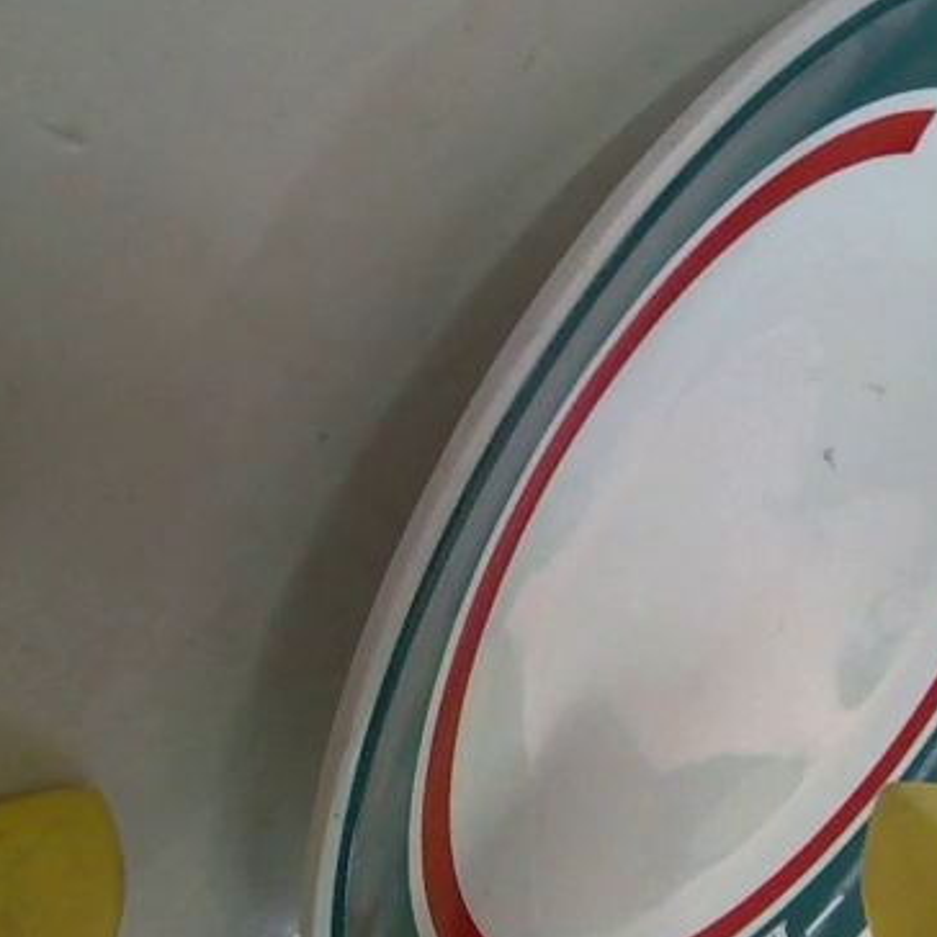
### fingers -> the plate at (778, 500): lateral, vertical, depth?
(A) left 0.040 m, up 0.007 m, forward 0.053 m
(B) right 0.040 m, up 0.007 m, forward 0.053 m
B

